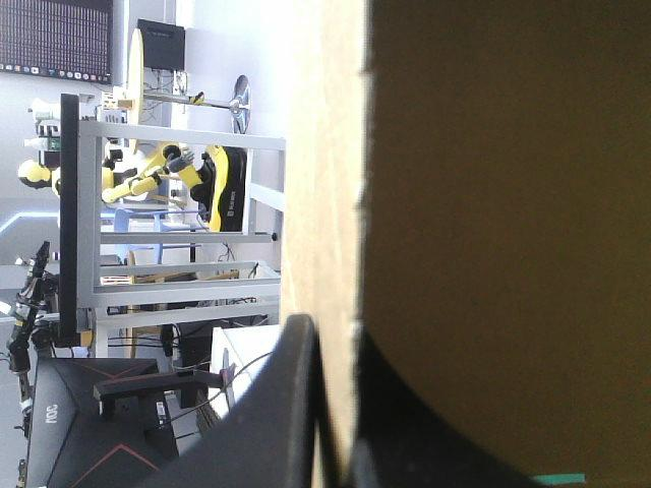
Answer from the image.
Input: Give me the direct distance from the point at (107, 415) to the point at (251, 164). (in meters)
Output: 2.00
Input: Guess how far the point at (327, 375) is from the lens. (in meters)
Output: 0.10
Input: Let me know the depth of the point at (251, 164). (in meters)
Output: 3.24
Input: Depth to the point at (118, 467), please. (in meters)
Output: 1.32
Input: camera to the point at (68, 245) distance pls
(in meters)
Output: 1.60
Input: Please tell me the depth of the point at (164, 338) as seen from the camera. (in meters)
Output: 2.47
